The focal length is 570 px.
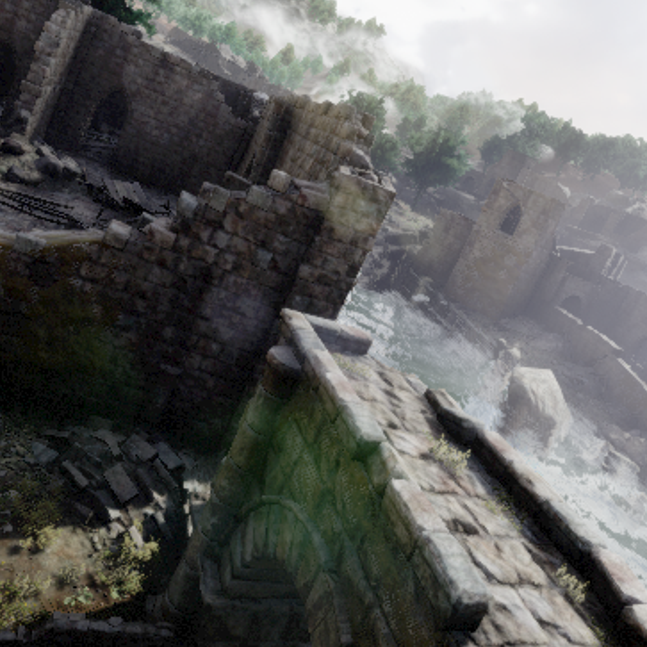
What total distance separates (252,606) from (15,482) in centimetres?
520

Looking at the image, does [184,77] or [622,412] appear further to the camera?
[622,412]

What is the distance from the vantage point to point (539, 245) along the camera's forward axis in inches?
1837

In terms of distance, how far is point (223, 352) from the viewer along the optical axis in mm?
13534

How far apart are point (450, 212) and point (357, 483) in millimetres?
49956

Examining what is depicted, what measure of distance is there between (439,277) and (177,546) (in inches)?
1779

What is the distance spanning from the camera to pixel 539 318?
1938 inches

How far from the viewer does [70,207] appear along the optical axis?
2017cm

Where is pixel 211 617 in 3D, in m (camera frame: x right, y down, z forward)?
(-1.63, 4.26, 8.91)

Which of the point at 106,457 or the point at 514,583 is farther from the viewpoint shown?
the point at 106,457

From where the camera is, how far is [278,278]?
13051mm

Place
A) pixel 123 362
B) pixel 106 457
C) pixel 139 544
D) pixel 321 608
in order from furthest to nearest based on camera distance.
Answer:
pixel 123 362 → pixel 106 457 → pixel 139 544 → pixel 321 608

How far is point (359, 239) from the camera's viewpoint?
41.7 ft

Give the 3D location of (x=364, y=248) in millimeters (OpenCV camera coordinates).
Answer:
(950, -1750, 12840)

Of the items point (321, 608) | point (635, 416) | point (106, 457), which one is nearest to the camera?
point (321, 608)

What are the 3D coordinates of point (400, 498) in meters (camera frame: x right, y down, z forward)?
(0.73, 1.60, 5.50)

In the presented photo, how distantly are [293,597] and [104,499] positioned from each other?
4429mm

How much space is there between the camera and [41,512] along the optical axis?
1061cm

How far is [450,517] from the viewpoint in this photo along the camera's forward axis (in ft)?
20.2

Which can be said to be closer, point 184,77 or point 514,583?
point 514,583

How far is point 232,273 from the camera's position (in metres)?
12.8

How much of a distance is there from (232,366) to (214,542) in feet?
16.9

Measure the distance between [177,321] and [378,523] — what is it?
8.42m
